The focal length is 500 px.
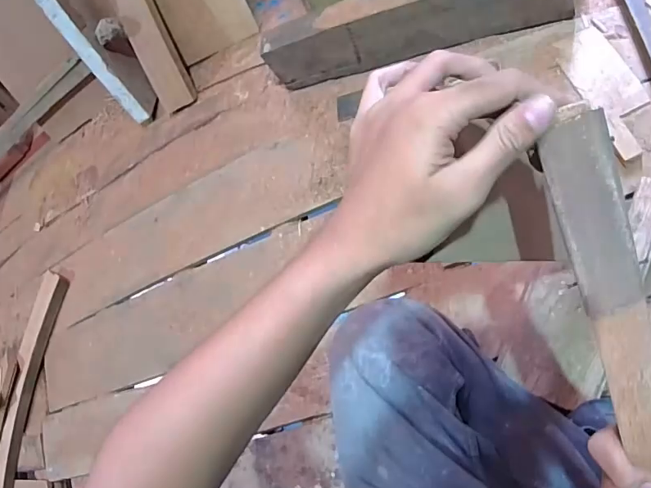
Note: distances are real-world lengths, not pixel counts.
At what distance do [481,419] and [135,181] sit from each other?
1.019 metres

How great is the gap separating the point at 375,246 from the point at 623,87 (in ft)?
2.382

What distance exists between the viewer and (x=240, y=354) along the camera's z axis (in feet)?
0.801

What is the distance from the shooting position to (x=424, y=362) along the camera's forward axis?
46.7 cm

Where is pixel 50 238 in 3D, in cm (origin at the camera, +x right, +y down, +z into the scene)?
(-84.2, -1.5, 134.1)

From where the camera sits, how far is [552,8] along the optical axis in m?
0.772

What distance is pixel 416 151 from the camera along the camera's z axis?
22.5cm

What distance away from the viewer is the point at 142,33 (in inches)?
41.21

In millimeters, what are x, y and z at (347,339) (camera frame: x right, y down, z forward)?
(20, 95, 496)

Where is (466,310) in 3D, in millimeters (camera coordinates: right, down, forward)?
(208, 100, 724)

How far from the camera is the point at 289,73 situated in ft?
3.080

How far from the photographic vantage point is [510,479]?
1.487 ft

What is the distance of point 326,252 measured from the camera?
24.3 cm

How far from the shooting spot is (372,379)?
46.6cm
